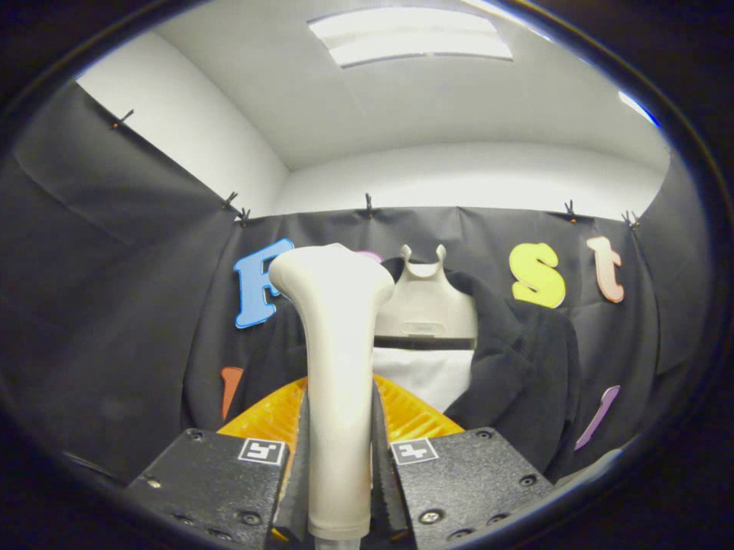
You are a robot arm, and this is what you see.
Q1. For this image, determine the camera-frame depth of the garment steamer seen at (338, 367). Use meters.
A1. It's 0.116 meters away.

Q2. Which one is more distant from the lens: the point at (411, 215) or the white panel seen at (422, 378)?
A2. The point at (411, 215) sits farther back.

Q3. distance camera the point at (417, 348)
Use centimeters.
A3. About 23.0 centimeters.

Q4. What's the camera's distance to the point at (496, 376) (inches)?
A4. 7.0 inches from the camera.

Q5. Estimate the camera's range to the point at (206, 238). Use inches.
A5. Its depth is about 32.8 inches.

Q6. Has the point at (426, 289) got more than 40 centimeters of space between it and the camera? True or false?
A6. false

